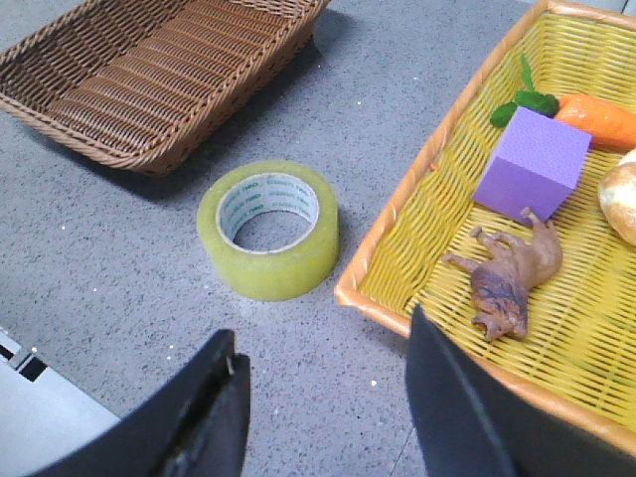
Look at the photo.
Scanning the gripper right-to-left across the camera view, does it line up with the carrot after or before crossing where it is now?
A: after
B: before
B
If this photo were mirrored horizontally, on which side of the gripper would the carrot appear, left or right?
A: right
B: left
B
If objects are stored in an array ordered by image column, with index 0 at the left, which gets the last index: the tape or the purple block located at <535, 164>?
A: the purple block
B: the tape
A
Suppose the tape and the purple block located at <535, 164> trade spots. Would the tape then be the one farther left in the image?
A: no
B: yes
A
